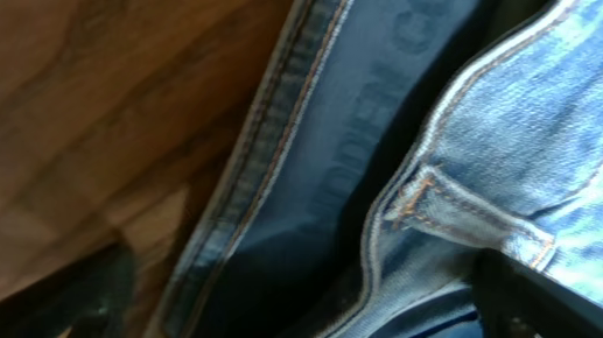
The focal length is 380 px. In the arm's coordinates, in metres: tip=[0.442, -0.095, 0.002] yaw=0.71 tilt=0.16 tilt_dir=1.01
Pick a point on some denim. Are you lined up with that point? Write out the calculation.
Denim: pixel (535, 175)
Where the gripper would land: (301, 263)
Error right in the image ≈ 0.053 m
Error up in the image ≈ 0.026 m
Image right, in the arm's axes = (cos(yaw), sin(yaw)) = (cos(0.71), sin(0.71)) = (0.758, 0.652)
Image up, in the arm's axes = (-sin(yaw), cos(yaw)) = (-0.652, 0.758)
Move = error right × image right + error up × image up = 0.053 × (0.758, 0.652) + 0.026 × (-0.652, 0.758) = (0.023, 0.054) m
New position = tip + move = (0.442, -0.095) + (0.023, 0.054) = (0.465, -0.041) m
Length of the move = √(0.023² + 0.054²) = 0.059 m
Lined up (within 0.02 m)? 0.059 ≥ 0.02, so no
